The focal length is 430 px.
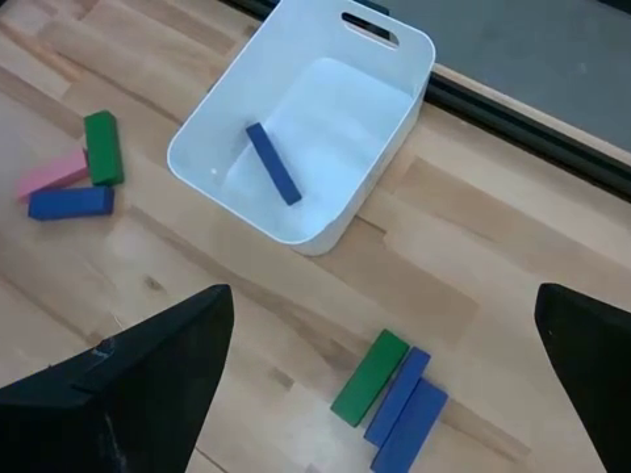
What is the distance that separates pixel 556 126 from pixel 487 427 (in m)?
0.26

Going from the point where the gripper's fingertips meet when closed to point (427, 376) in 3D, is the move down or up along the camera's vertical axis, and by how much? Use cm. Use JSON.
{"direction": "down", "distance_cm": 9.2}

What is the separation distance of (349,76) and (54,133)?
0.30m

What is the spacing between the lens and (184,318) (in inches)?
3.41

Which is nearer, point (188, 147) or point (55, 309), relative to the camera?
point (188, 147)

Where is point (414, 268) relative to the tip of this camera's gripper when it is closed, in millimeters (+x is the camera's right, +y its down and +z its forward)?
(63, 9, 247)

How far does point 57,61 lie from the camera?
1.586 feet

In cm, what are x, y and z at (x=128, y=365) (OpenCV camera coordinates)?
(-2.9, 2.0, 6.8)

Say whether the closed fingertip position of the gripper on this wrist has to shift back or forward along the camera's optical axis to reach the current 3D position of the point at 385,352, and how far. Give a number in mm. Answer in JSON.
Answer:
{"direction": "forward", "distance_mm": 219}

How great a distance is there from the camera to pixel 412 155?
0.38 m

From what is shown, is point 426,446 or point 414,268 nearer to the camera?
point 426,446

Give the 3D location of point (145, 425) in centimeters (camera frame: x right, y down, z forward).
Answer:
(-2.7, 3.1, 7.2)

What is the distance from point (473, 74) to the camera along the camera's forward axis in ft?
4.28

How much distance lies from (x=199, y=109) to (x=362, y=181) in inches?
5.39

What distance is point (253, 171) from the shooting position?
40.0 centimetres

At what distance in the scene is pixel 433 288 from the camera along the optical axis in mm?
347

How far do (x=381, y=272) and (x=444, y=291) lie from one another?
0.05 metres

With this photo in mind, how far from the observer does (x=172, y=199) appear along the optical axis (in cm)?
41.3

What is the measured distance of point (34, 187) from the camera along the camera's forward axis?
425 mm

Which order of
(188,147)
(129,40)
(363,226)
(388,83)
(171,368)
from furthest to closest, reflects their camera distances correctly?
(129,40), (388,83), (363,226), (188,147), (171,368)

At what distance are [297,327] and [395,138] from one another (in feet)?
0.57

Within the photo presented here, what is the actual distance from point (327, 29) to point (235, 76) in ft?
0.33

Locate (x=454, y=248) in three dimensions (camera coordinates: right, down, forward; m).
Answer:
(0.117, 0.010, 0.352)

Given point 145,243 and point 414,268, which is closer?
point 414,268

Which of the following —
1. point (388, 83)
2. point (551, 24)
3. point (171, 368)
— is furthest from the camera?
point (551, 24)

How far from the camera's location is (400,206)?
37.1cm

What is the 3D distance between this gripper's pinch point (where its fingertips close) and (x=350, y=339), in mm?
250
